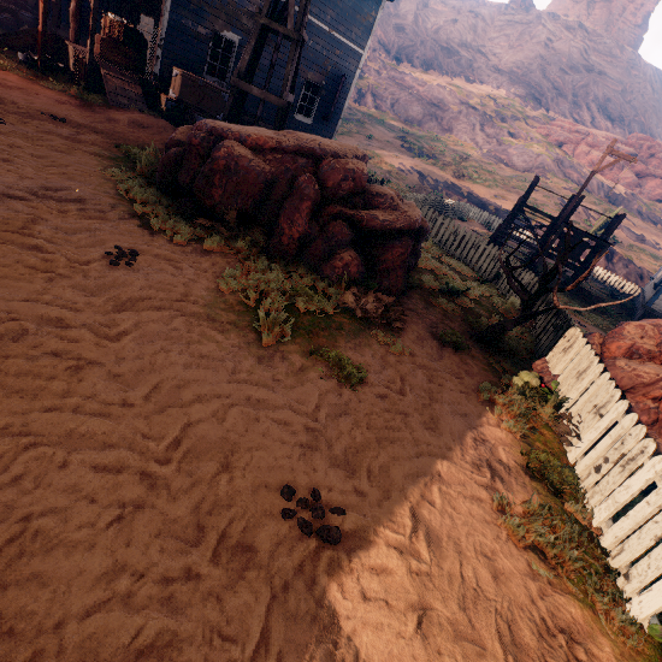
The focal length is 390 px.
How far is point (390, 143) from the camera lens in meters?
38.7

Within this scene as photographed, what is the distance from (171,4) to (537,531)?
52.5 feet

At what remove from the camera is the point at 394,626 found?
95.0 inches

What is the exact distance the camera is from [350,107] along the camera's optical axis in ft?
148

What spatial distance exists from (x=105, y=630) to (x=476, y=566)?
249 cm

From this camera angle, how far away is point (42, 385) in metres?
2.89

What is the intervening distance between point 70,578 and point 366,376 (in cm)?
317

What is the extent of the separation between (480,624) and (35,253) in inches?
208

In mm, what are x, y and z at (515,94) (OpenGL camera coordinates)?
(28232, 36194, -57469)

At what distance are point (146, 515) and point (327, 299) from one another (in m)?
4.23

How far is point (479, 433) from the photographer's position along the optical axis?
15.1ft

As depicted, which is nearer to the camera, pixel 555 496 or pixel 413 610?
pixel 413 610

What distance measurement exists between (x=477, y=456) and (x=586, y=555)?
1213mm

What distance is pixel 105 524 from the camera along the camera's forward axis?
2280 millimetres

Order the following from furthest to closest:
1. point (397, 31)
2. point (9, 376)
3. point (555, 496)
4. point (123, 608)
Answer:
point (397, 31)
point (555, 496)
point (9, 376)
point (123, 608)

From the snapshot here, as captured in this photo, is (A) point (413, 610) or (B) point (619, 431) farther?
(B) point (619, 431)

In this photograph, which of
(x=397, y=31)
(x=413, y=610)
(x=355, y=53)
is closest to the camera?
(x=413, y=610)

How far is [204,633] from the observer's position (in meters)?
2.05

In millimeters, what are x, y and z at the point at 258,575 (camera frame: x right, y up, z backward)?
(-438, -1474, -2371)

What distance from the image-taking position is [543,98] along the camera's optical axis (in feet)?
191

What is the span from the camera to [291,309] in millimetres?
5367

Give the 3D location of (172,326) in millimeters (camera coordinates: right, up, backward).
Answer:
(-1652, 50, -4050)

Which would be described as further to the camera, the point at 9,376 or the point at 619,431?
the point at 619,431
